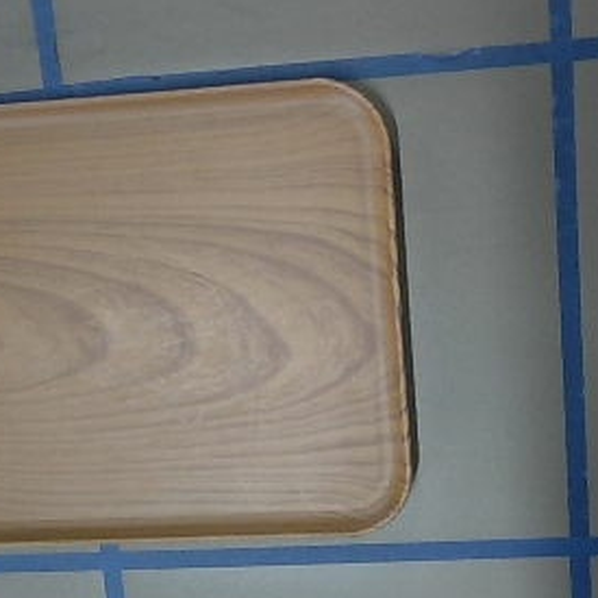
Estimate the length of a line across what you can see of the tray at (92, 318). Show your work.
Actual size ~ 22.0 cm
Opposite edges: (78, 102), (113, 535)
Apparent size = sqrt((113 - 78)**2 + (535 - 102)**2) = 434 px
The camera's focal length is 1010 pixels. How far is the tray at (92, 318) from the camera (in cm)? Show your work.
Distance = focal length * actual size / apparent size = 1010 * 22.0 / 434 = 51.2 cm
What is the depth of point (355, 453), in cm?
50.0
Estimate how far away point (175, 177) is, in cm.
48.6
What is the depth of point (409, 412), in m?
0.487
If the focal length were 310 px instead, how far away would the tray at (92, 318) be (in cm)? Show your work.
Distance = focal length * actual size / apparent size = 310 * 22.0 / 434 = 15.7 cm
